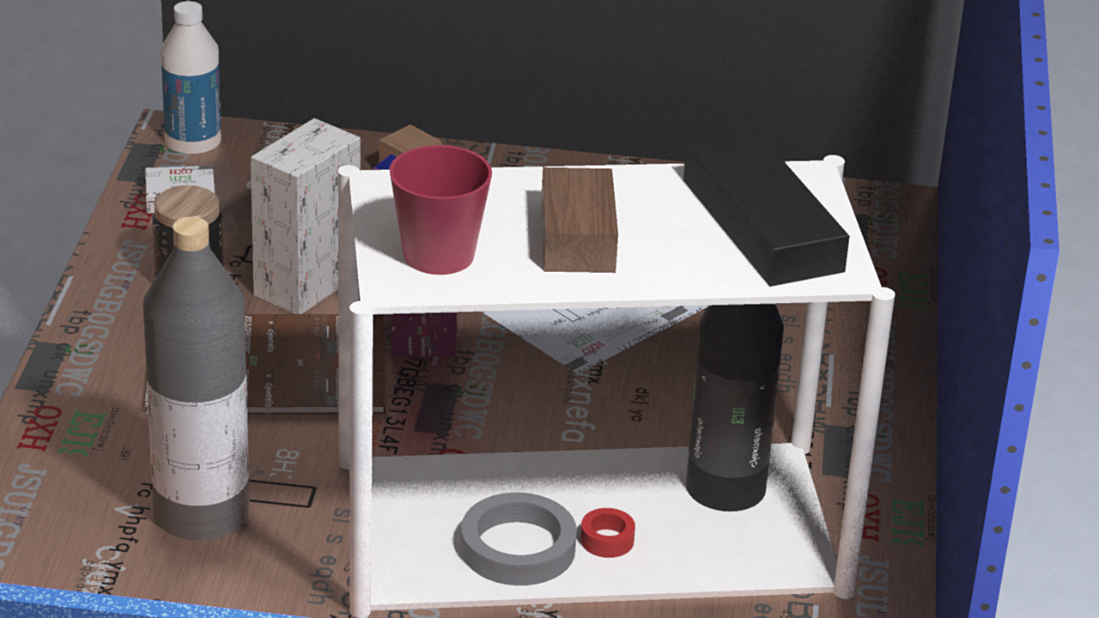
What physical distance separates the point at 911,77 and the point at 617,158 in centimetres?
35.8

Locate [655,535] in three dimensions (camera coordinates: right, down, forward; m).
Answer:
(0.097, 0.208, 2.510)

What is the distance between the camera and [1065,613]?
3.706 meters

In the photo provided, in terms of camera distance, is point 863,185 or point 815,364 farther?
point 863,185

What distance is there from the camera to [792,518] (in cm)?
253.8

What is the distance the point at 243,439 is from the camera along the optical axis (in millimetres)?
2460

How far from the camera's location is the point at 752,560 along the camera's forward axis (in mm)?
2485

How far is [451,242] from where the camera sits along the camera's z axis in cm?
225.4

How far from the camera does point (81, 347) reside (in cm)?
272.9

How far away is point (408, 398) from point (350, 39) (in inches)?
26.13

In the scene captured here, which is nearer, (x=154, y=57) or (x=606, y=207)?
(x=606, y=207)

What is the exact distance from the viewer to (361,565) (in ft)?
7.788

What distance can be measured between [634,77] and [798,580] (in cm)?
89.1

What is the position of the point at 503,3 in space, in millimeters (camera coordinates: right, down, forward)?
(-53, -352, 3148)

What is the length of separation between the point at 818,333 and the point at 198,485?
0.591 metres

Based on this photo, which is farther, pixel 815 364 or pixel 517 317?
pixel 517 317

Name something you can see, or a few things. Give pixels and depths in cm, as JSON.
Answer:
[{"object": "bottle", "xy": [734, 405], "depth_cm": 247.4}, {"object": "cup", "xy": [440, 206], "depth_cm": 222.5}]

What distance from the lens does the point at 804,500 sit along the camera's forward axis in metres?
2.561
